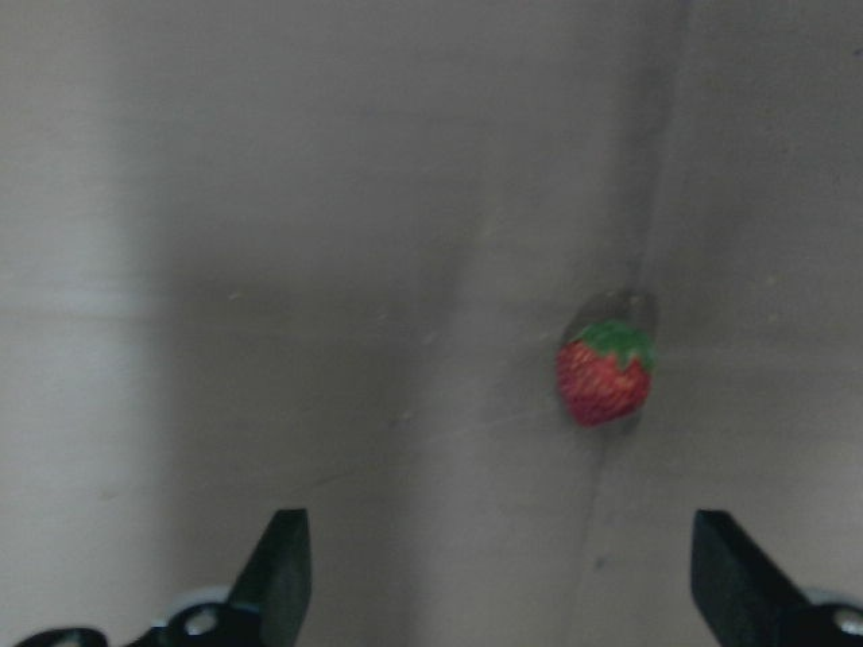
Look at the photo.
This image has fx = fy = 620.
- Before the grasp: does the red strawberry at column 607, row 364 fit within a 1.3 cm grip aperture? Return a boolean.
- False
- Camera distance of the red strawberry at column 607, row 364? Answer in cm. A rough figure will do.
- The red strawberry at column 607, row 364 sits about 19 cm away.
